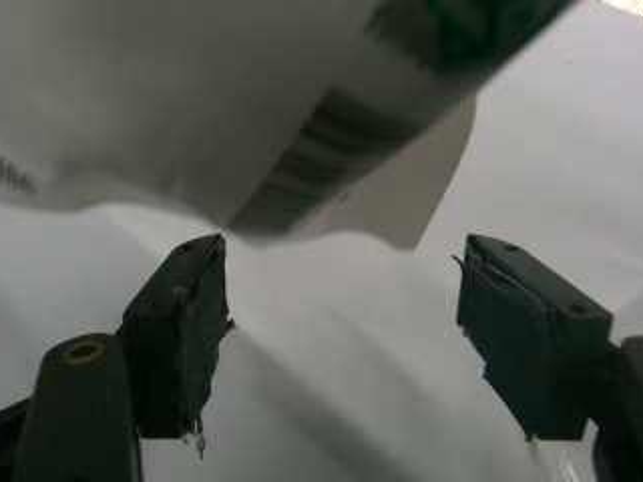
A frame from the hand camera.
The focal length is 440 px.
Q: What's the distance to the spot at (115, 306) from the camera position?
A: The camera is 128 millimetres from the spot at (115, 306).
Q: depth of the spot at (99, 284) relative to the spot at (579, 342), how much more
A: The spot at (99, 284) is 65 millimetres farther back.
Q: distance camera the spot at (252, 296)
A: It's 137 millimetres away.
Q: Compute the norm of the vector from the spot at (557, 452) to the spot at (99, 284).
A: I get 137 millimetres.
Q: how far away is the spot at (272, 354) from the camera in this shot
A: It's about 126 millimetres away.
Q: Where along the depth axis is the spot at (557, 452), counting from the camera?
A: 114 millimetres or so.
